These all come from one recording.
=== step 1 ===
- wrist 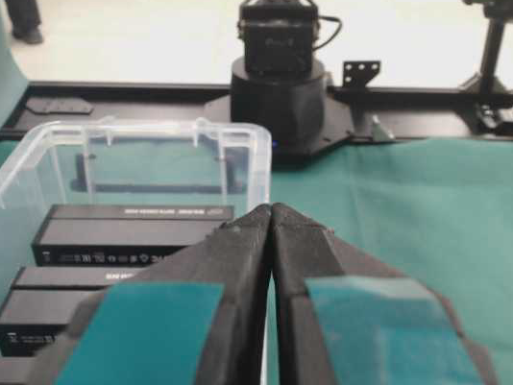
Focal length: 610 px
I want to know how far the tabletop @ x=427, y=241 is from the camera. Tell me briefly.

Somewhere near 133 millimeters.

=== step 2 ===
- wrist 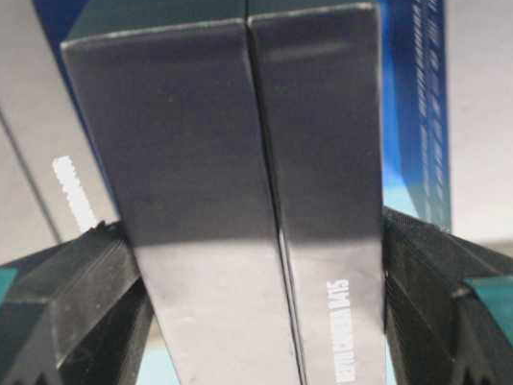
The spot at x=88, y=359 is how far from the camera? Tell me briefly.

Around 130 millimeters.

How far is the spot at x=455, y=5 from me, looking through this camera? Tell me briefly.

It's about 154 millimeters away.

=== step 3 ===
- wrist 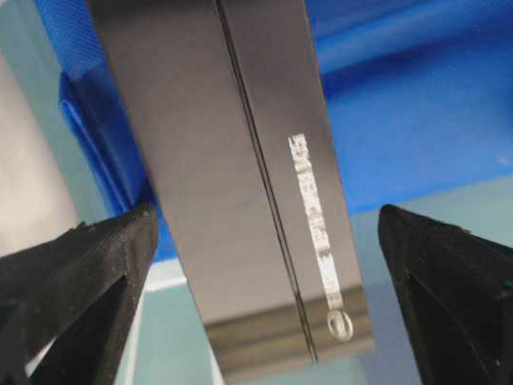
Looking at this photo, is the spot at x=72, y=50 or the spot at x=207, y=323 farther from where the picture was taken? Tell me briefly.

The spot at x=72, y=50 is the more distant one.

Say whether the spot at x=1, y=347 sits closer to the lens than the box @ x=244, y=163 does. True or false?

true

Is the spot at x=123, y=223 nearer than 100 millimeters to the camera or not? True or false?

false

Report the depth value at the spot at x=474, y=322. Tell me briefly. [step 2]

The camera is 93 millimeters from the spot at x=474, y=322.

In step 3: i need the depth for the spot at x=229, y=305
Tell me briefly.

That's 191 millimeters.

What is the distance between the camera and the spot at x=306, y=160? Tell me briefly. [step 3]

Looks like 171 millimeters.

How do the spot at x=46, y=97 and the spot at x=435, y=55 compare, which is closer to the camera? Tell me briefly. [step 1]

It looks like the spot at x=46, y=97 is nearer.

